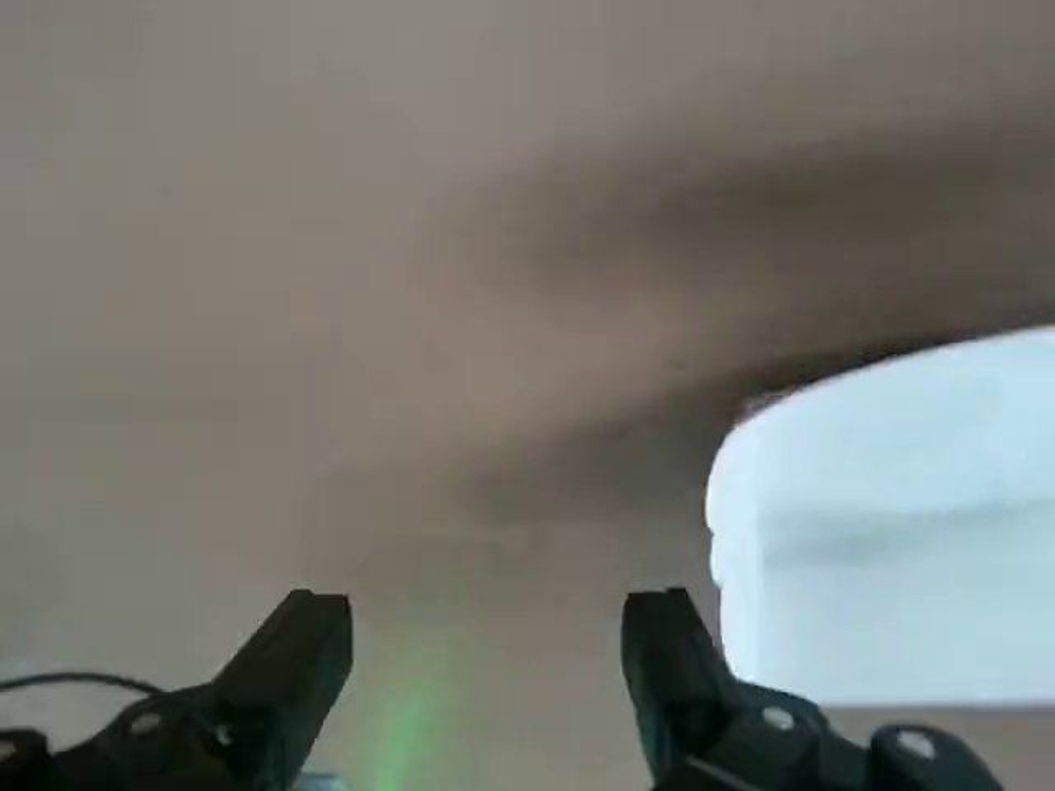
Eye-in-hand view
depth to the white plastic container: 20.1 centimetres.
